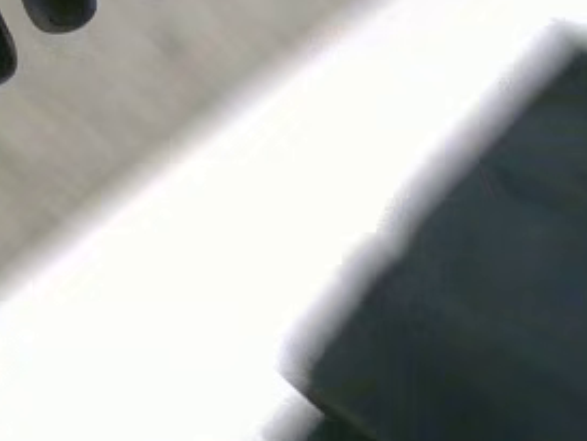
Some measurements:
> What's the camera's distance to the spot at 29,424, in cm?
The depth is 44.9 centimeters.
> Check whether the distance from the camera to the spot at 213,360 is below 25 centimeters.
No.
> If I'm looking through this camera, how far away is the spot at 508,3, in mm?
631 millimeters, roughly.
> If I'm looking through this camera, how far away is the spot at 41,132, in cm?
It's roughly 65.0 centimeters from the lens.
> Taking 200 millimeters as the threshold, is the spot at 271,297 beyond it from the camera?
Yes.
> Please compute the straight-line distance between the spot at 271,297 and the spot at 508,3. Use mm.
roughly 327 millimeters
